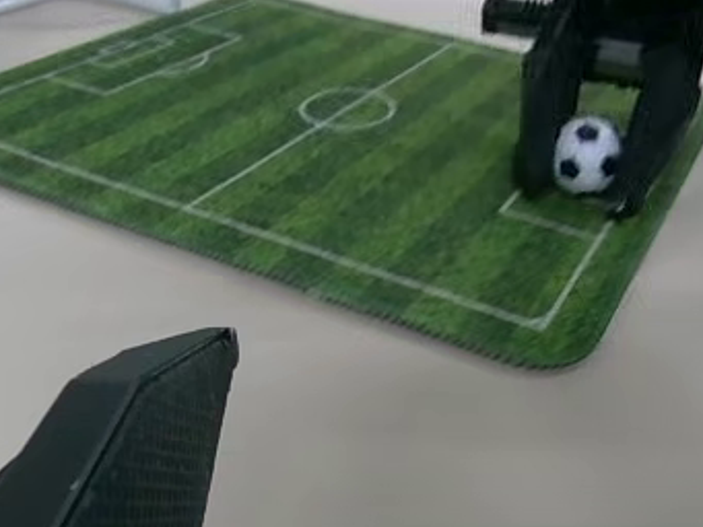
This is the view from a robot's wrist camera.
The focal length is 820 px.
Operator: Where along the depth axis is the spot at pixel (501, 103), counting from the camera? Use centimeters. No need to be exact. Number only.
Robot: 29
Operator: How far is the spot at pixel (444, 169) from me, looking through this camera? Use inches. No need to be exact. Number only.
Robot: 10
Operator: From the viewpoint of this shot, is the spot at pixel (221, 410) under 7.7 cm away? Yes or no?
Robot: No.
